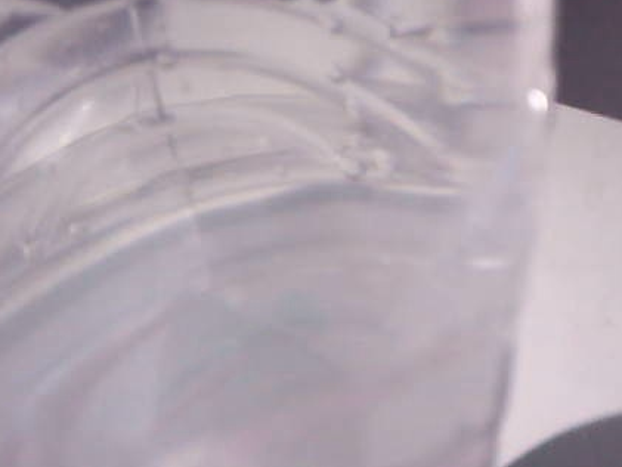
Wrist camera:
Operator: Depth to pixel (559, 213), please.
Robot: 32.5 centimetres
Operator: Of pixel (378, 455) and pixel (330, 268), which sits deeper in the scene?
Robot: pixel (330, 268)
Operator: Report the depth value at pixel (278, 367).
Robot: 25.7 centimetres
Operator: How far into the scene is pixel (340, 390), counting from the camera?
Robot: 24.5 centimetres
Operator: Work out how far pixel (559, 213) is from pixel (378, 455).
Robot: 16.6 centimetres
